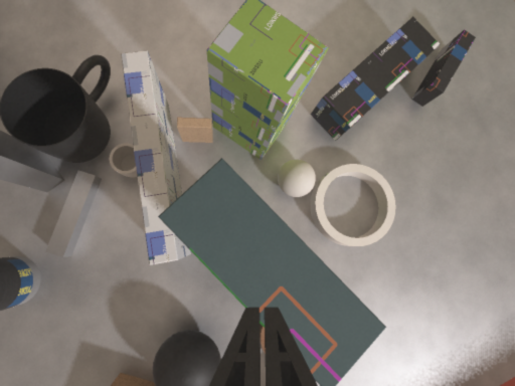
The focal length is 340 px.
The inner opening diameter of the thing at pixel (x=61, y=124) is 0.07 meters.
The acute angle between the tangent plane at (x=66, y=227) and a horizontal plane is 0°.
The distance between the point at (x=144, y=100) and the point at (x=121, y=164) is 0.13 meters.
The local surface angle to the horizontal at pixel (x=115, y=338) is 0°.
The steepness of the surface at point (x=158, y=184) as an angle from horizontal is 0°.
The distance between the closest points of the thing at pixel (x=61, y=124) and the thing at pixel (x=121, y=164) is 0.02 meters.
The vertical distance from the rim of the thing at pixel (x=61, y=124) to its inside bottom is 0.07 meters.
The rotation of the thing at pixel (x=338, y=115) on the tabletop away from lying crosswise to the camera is 43°.
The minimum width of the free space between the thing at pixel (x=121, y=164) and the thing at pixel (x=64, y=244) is 0.02 meters.
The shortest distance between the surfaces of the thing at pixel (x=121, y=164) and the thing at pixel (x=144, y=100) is 0.01 meters.
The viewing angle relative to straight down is 10°.
